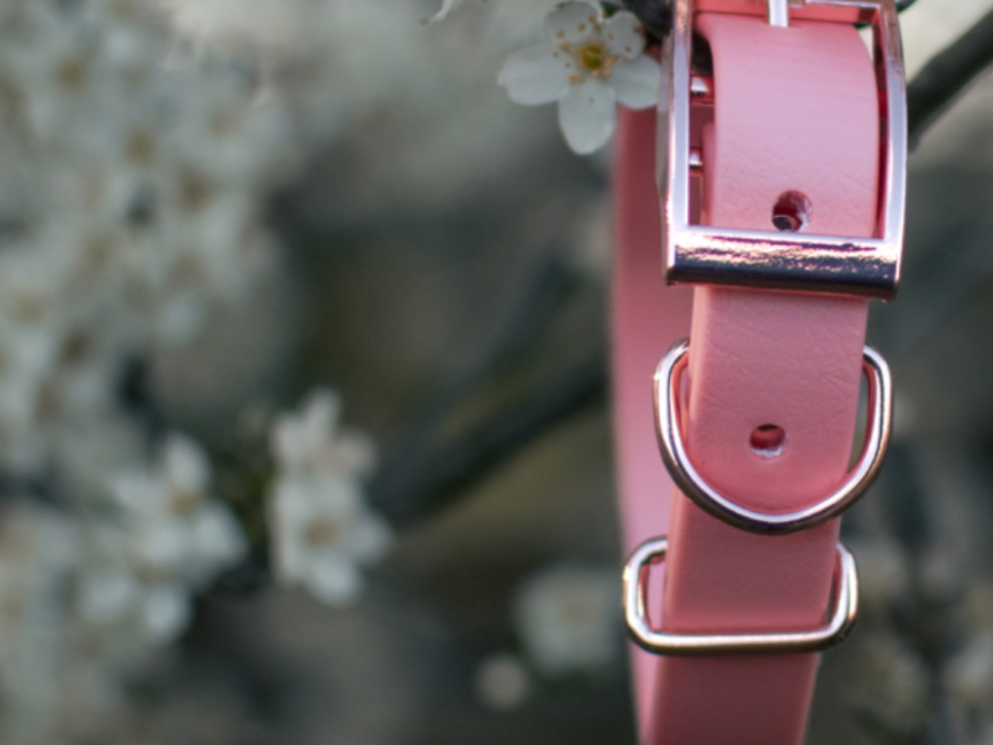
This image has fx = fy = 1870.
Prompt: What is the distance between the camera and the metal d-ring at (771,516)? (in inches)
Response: 10.3 inches

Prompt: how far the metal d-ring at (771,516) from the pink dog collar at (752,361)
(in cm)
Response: 2.2 centimeters

